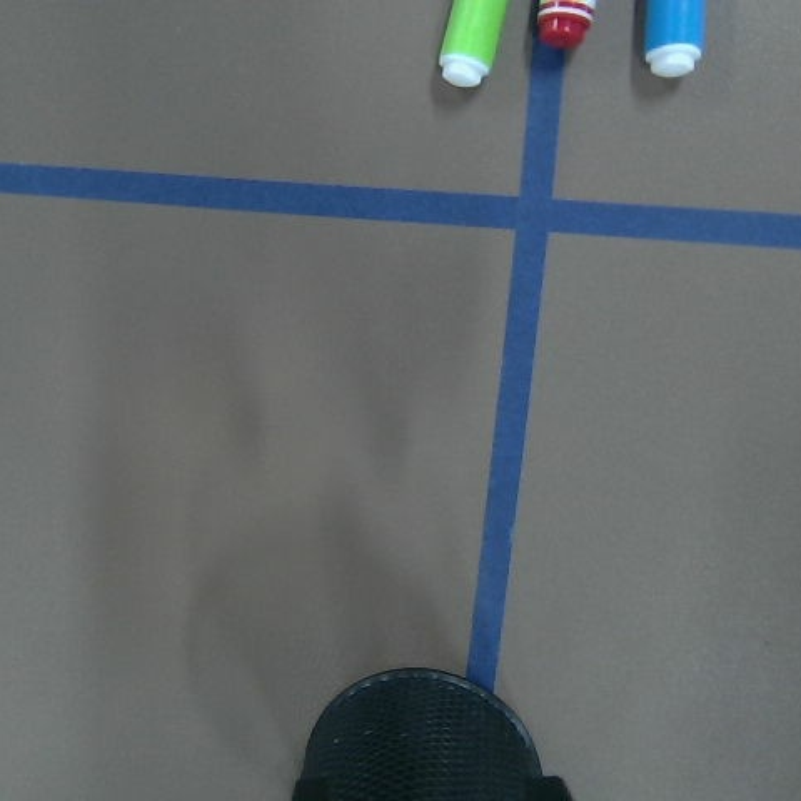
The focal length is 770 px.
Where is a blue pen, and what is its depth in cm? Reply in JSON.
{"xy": [666, 57], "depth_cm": 21.9}
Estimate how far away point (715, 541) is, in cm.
24.4
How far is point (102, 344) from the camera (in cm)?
26.5
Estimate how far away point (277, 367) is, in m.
0.26
